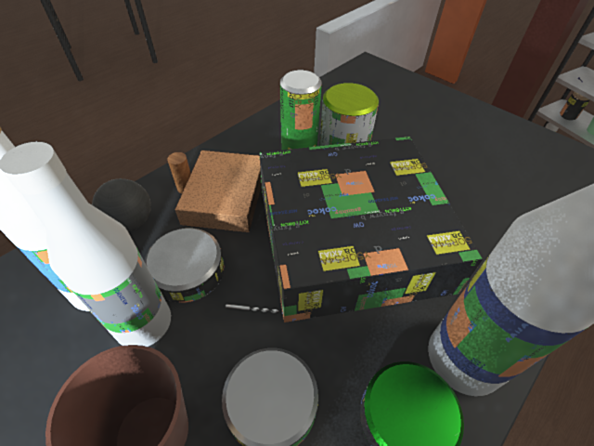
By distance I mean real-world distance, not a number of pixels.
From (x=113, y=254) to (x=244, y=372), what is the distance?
0.15 metres

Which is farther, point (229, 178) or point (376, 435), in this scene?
point (229, 178)

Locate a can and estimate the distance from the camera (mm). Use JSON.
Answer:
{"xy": [347, 114], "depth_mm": 472}

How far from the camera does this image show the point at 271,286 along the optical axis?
435 millimetres

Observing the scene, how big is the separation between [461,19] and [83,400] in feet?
6.57

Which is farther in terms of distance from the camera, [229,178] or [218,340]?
[229,178]

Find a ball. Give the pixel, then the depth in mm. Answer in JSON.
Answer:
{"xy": [123, 203], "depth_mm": 437}

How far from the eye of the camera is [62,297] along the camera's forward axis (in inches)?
16.60

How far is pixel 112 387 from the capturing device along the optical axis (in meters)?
0.32

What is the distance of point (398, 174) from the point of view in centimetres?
45.3

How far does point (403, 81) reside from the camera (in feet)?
2.39

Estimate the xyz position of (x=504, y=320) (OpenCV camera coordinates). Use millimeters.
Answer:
(147, 69, 263)

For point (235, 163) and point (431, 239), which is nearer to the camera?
point (431, 239)

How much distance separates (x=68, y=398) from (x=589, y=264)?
0.36m

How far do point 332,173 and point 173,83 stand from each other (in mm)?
1699

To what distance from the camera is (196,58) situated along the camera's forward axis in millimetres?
2042

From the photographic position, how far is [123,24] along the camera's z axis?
2293 millimetres

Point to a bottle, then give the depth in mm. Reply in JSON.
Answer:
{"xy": [89, 248], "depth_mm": 271}

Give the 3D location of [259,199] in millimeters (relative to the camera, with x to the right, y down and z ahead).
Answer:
(-53, -33, 522)

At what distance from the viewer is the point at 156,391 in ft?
1.13
